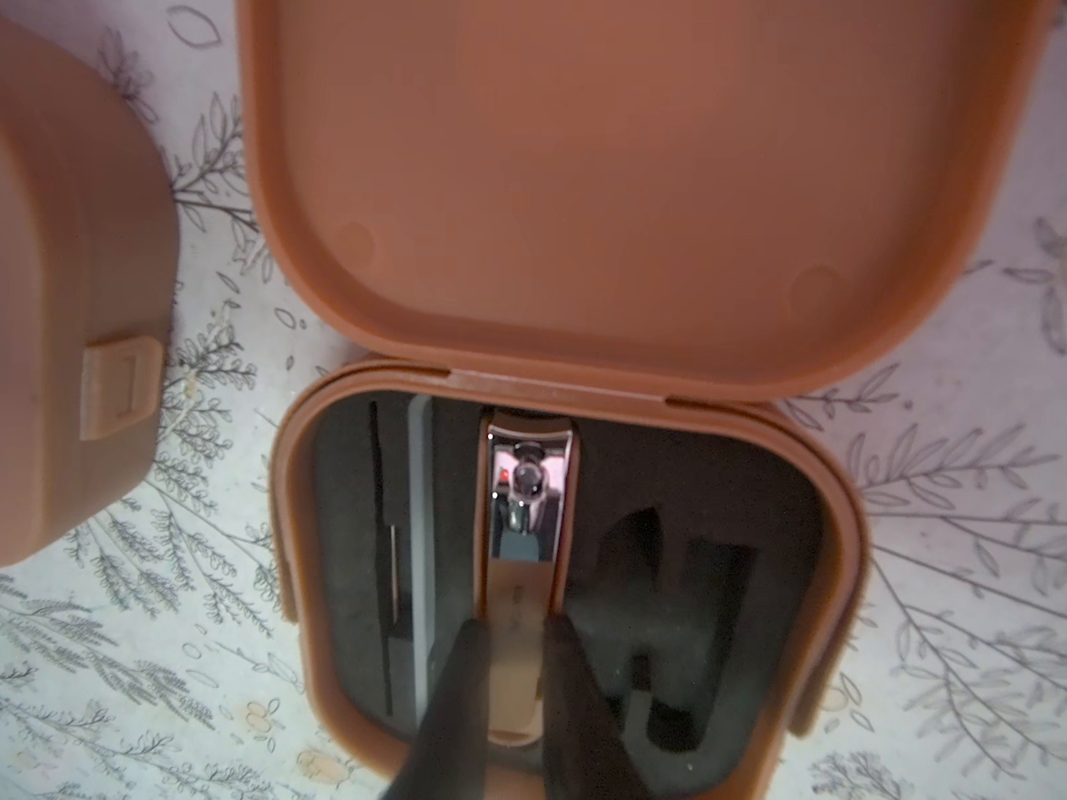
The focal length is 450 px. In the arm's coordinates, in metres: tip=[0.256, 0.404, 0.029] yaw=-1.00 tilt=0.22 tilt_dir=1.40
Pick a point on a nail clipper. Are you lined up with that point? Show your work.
Nail clipper: at (525, 527)
Spot straight below the gripper: (517, 643)
Error right in the picture ≈ 0.001 m
Error up in the picture ≈ 0.028 m
Picture right, in the arm's axes = (cos(yaw), sin(yaw)) = (cos(-1.00), sin(-1.00)) = (0.540, -0.841)
Picture up, in the arm's axes = (-sin(yaw), cos(yaw)) = (0.841, 0.540)
Move = error right × picture right + error up × picture up = 0.001 × (0.540, -0.841) + 0.028 × (0.841, 0.540) = (0.024, 0.014) m
Target = tip + move = (0.256, 0.404) + (0.024, 0.014) = (0.280, 0.418) m
Distance to move = √(0.024² + 0.014²) = 0.028 m
Lined up (within 0.02 m)? 0.028 ≥ 0.02, so no
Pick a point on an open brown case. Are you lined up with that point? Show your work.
Open brown case: at (843, 527)
Spot straight below the gripper: (517, 643)
Error right in the picture ≈ 0.053 m
Error up in the picture ≈ 0.037 m
Picture right, in the arm's axes = (cos(yaw), sin(yaw)) = (cos(-1.00), sin(-1.00)) = (0.540, -0.841)
Picture up, in the arm's axes = (-sin(yaw), cos(yaw)) = (0.841, 0.540)
Move = error right × picture right + error up × picture up = 0.053 × (0.540, -0.841) + 0.037 × (0.841, 0.540) = (0.060, -0.025) m
Target = tip + move = (0.256, 0.404) + (0.060, -0.025) = (0.316, 0.379) m
Distance to move = √(0.060² + (-0.025)²) = 0.065 m
Lined up (within 0.02 m)? 0.065 ≥ 0.02, so no
